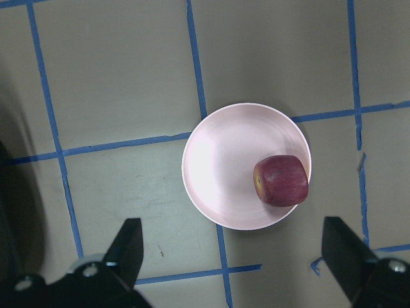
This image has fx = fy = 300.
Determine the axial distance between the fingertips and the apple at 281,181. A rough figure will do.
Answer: That'd be 25 cm.
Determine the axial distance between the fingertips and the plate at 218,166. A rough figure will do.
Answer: That'd be 32 cm.
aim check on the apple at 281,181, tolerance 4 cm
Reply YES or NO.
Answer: NO
